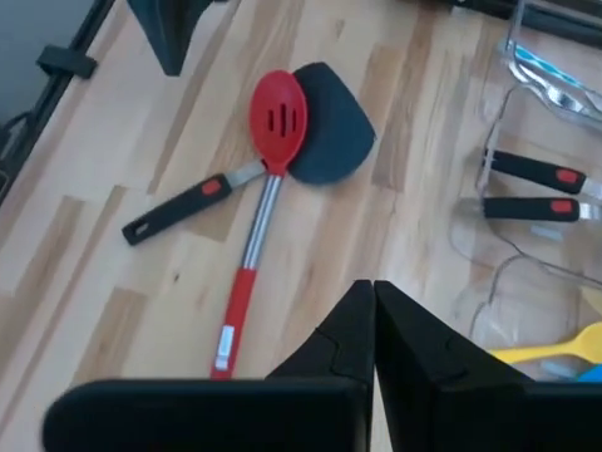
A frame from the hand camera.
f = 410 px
Taking depth into account, what's the distance between the surface at (568, 358) and the surface at (384, 73)? -> 38.8 centimetres
Estimate the camera's range to the dark grey spatula at (309, 138). -> 44.2 centimetres
Tell me by how much the surface at (117, 53) is farther from the camera than the surface at (551, 180). -> 9.3 centimetres
What distance separates the red slotted plastic spoon at (277, 123) from the camera? -> 45.6 centimetres
Judge whether the surface at (373, 118) lies more than 100 centimetres away from the camera. Write 1 for yes and 0 for no. -> 0
What's the depth to the surface at (256, 315)? -> 42.0 centimetres
i need the depth for the surface at (384, 73) -> 50.3 centimetres
